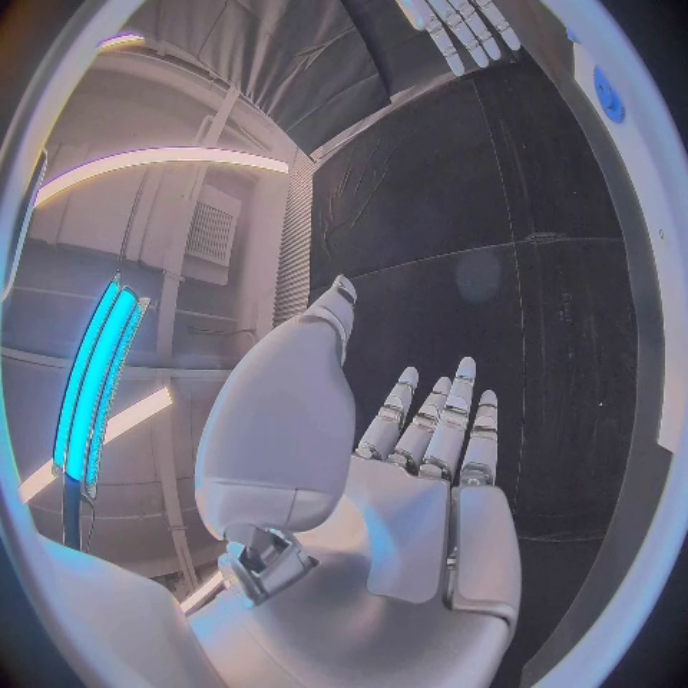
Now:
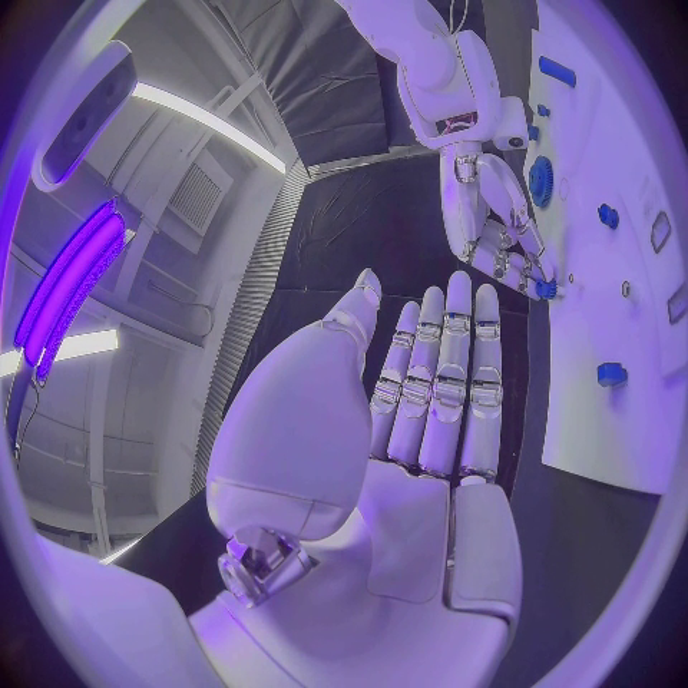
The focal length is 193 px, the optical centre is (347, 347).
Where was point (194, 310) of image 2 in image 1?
[237, 337]
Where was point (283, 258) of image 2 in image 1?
[310, 256]
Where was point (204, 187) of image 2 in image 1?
[214, 219]
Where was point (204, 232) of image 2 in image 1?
[227, 262]
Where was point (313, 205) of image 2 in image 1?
[327, 190]
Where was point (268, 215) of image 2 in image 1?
[284, 220]
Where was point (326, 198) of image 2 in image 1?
[338, 177]
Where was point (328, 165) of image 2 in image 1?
[331, 143]
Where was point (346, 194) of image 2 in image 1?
[358, 164]
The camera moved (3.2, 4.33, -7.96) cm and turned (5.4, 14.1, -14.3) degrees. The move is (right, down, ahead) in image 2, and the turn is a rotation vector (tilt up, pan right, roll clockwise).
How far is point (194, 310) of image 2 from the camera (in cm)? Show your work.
Match in image 1: (237, 337)
Lens distortion: too large to triangulate
Estimated depth ≈ 155.3 cm
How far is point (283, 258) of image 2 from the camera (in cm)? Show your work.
Match in image 1: (310, 256)
Lens distortion: too large to triangulate
Estimated depth ≈ 120.2 cm
